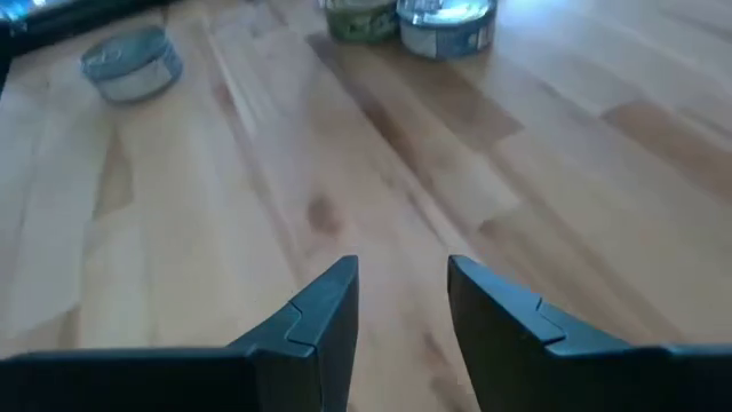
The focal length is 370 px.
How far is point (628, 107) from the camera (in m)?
0.255
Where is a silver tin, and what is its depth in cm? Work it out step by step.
Pixel: (130, 64)
Endpoints: (95, 85), (171, 47)
Size in pixels = √((171 - 95)² + (85 - 47)²) = 85 px
Real size ≈ 7.6 cm
Distance from the camera = focal length · real size / size in pixels = 370 · 7.6 / 85 = 33.1 cm
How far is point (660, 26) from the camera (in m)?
0.303
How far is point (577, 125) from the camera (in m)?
0.252
